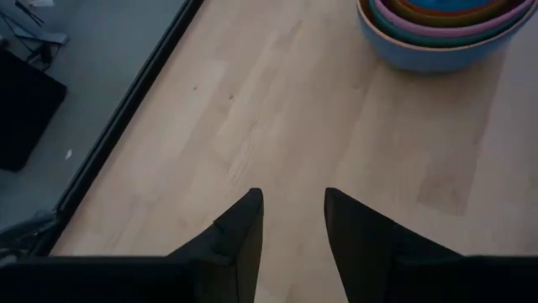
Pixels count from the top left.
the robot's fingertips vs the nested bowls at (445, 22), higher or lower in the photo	lower
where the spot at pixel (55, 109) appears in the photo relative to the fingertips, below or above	above
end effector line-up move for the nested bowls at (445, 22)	152mm to the right and 85mm up
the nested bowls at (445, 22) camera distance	250mm
